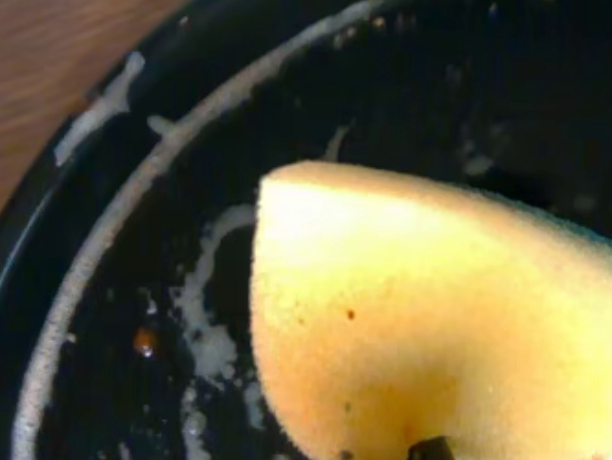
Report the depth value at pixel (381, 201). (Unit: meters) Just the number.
0.076
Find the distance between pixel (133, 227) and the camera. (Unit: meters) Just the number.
0.178
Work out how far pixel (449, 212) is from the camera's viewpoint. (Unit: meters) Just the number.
0.076
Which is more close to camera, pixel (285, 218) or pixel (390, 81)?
pixel (285, 218)
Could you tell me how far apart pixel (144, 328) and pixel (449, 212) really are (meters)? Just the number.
0.125
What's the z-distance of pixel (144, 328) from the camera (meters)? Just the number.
0.179
